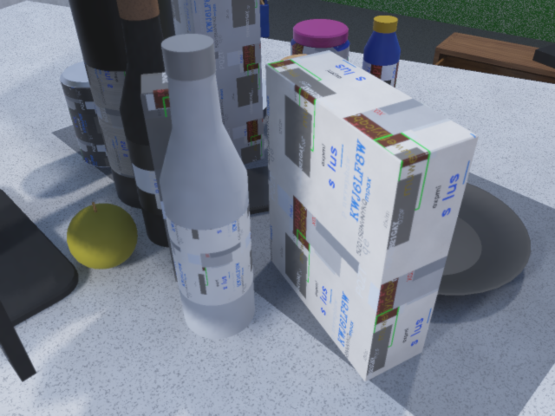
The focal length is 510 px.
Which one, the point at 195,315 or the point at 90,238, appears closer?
the point at 195,315

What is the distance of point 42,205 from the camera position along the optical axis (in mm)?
554

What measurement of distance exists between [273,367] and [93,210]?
0.695 ft

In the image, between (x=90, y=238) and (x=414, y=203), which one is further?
(x=90, y=238)

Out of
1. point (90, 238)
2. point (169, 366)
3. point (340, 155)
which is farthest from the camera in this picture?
point (90, 238)

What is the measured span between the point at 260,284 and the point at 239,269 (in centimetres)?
8.6

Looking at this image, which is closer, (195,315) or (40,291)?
(195,315)

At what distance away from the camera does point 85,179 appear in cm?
59.4

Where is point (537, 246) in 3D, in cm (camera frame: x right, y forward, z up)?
(25.2, 49.3, -3.7)

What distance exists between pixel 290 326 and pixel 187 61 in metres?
0.233

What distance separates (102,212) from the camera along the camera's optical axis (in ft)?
1.480

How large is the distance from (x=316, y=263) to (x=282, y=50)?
24.34 inches

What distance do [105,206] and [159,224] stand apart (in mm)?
52

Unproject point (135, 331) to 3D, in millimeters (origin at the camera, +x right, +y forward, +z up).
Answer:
(-116, 417, -101)

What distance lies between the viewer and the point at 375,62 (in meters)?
0.658

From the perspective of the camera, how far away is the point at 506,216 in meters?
0.502

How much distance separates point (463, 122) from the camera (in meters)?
0.694

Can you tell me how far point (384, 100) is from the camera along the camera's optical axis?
314mm

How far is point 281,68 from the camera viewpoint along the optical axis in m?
0.357

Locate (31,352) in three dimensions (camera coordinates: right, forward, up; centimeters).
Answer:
(-19.4, 40.2, -11.4)

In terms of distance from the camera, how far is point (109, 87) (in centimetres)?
46.4

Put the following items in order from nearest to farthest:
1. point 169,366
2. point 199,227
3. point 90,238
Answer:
point 199,227
point 169,366
point 90,238

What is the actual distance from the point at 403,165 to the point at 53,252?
358 mm
